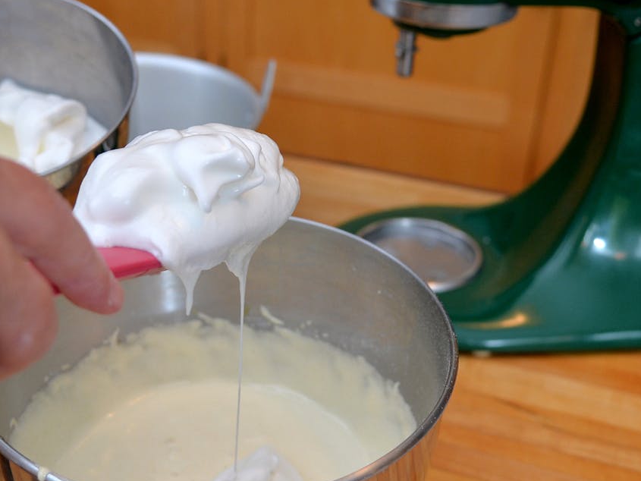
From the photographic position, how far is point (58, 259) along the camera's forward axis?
0.40 metres

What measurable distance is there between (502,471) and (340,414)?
15 cm

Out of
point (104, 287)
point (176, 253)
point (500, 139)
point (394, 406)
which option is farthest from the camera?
point (500, 139)

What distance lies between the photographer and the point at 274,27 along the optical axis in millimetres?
1666

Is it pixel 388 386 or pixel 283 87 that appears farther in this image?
pixel 283 87

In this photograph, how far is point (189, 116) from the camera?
106cm

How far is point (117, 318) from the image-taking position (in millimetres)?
755

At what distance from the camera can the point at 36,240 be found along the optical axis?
1.28 ft

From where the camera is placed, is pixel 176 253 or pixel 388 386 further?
pixel 388 386

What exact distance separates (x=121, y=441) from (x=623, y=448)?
0.45 meters

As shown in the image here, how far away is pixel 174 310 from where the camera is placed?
78 centimetres

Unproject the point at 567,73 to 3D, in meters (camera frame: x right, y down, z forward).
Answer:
(0.42, -0.28, 1.52)

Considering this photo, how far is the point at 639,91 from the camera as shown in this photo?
88cm

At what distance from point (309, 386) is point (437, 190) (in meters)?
0.41

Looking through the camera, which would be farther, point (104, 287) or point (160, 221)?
point (160, 221)

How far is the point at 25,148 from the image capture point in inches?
32.3

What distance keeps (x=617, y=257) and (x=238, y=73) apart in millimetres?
999

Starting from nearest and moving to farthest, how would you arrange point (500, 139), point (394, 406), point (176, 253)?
point (176, 253) → point (394, 406) → point (500, 139)

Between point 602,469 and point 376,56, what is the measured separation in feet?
3.38

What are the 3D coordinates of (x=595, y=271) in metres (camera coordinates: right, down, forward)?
(0.29, 0.03, 0.93)

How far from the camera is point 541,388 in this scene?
0.85 meters

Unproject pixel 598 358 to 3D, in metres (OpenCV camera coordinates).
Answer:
(0.28, 0.12, 0.90)

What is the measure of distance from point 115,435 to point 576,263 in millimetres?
512
